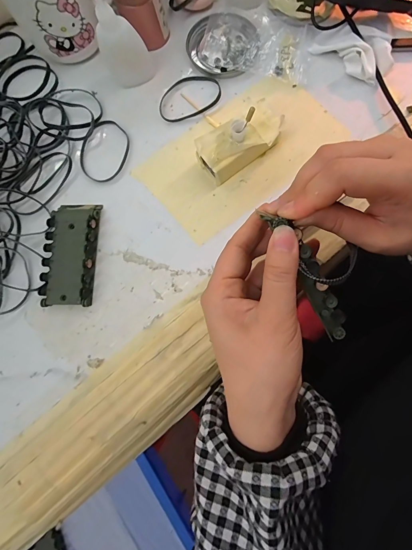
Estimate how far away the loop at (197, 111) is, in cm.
33.0
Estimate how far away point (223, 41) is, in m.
0.334
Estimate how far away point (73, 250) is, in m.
0.281
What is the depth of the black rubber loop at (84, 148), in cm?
31.7
